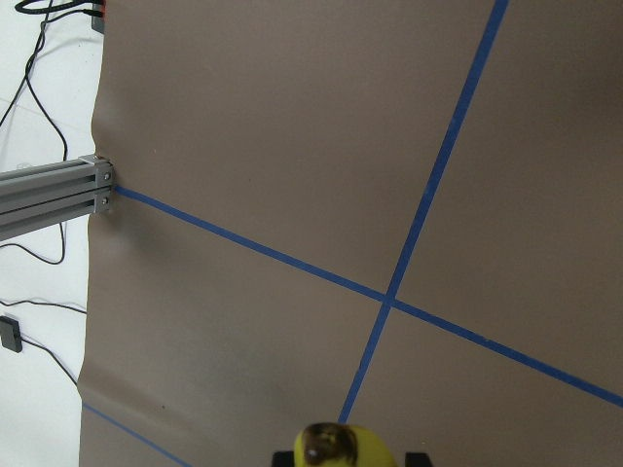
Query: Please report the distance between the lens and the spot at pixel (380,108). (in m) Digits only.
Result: 0.419
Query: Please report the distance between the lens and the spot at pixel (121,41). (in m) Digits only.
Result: 0.500
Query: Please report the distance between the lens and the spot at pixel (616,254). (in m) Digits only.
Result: 0.381
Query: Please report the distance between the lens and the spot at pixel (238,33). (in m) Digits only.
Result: 0.449
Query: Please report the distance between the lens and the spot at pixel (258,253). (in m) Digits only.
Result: 0.517
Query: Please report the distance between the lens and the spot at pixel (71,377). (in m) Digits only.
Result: 0.902
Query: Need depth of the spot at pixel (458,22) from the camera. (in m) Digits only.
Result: 0.375
